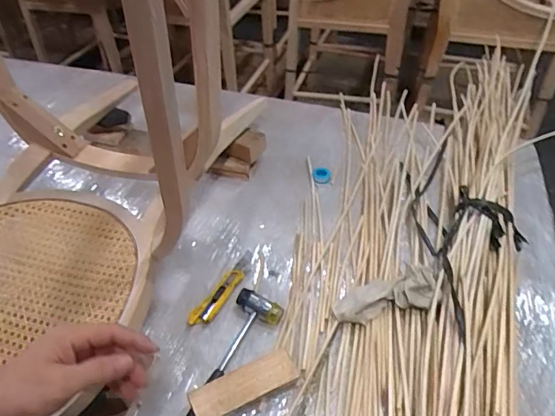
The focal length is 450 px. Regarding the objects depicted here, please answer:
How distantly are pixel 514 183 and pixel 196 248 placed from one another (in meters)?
0.68

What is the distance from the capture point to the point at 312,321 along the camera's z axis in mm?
776

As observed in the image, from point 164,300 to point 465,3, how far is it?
1.58 metres

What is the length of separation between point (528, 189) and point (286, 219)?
21.11 inches

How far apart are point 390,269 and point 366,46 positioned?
6.472ft

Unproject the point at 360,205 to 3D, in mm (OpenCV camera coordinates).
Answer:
(172, -5, 961)

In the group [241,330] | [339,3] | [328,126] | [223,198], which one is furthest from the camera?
[339,3]

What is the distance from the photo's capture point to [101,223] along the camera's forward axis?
0.80 m

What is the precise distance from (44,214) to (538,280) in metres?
0.92

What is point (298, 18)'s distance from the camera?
1900 mm

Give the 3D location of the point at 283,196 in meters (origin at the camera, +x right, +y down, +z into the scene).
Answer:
(0.013, -0.026, 1.029)

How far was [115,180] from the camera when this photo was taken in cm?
102.5

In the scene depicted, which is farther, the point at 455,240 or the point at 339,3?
the point at 339,3

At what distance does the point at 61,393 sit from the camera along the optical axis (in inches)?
15.10

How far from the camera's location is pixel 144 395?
69.1 centimetres

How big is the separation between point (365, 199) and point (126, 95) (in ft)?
2.32

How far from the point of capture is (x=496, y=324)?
704mm

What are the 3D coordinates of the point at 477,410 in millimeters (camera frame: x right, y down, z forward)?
(263, 268, 622)

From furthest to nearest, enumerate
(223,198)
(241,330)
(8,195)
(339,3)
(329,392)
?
(339,3) → (223,198) → (8,195) → (241,330) → (329,392)

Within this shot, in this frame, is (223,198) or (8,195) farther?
(223,198)

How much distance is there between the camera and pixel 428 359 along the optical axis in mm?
701

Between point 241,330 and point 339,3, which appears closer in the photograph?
point 241,330

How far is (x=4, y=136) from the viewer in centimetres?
121.2
